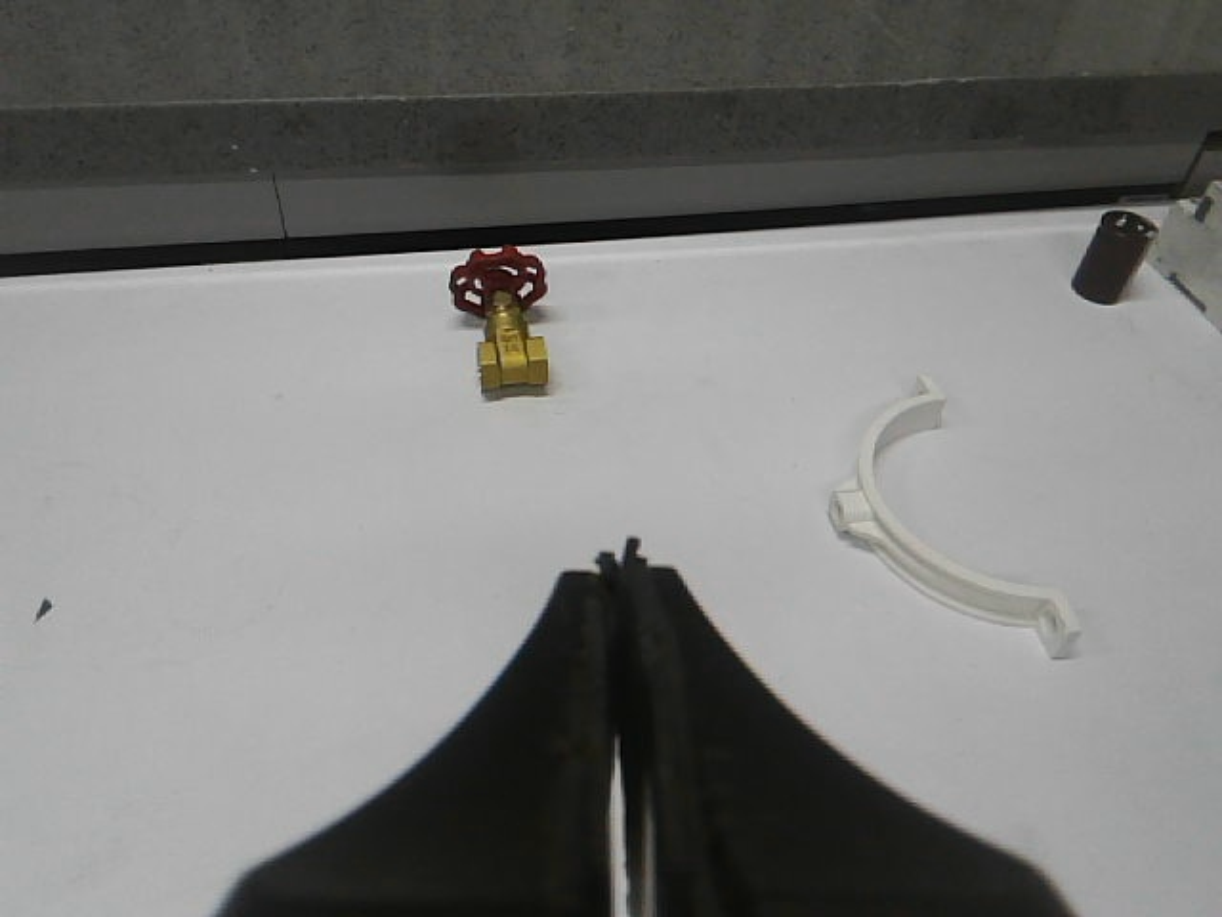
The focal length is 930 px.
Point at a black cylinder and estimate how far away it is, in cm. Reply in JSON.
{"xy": [1114, 256], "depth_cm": 53.1}
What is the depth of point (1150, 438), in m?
0.471
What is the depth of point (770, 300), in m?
0.540
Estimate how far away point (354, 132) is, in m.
0.496
